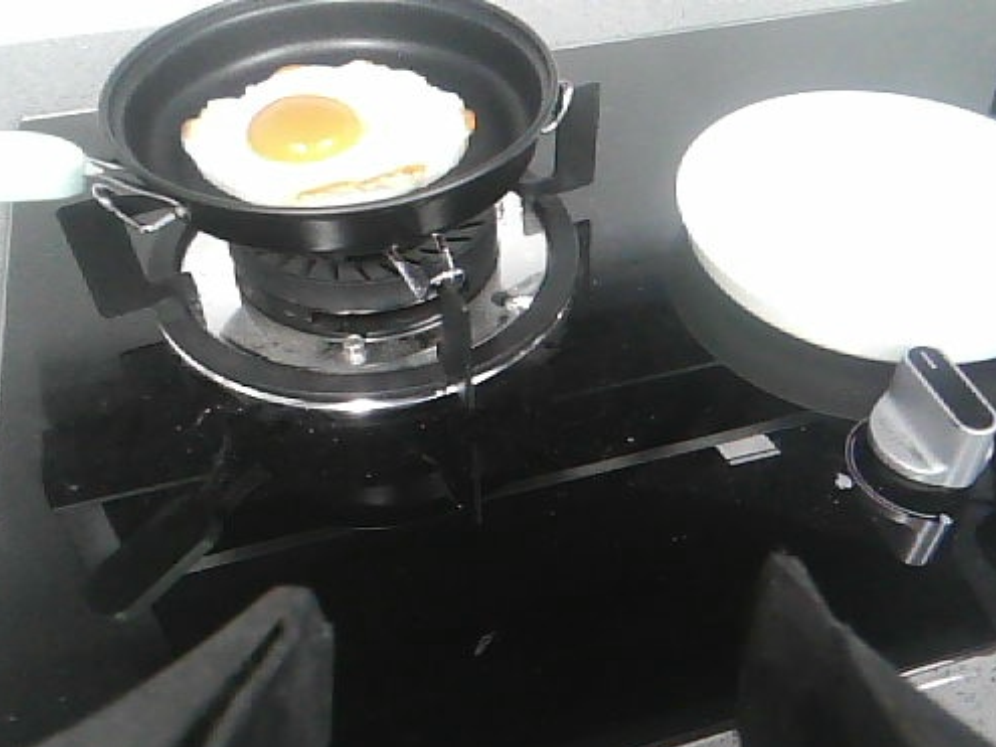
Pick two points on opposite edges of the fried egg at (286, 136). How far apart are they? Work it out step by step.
True size: about 10.6 cm
Edge pixels: (184, 144), (473, 124)
Apparent size = sqrt((473 - 184)^2 + (144 - 124)^2) = 290 px
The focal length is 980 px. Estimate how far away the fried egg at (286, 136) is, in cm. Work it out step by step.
Distance from the camera = focal length * true size / apparent size = 980 * 10.6 / 290 = 35.8 cm
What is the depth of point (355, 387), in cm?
36.5
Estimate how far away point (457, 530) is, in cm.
33.2
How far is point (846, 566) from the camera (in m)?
0.324
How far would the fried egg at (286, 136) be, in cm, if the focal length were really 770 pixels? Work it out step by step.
Distance from the camera = focal length * true size / apparent size = 770 * 10.6 / 290 = 28.1 cm
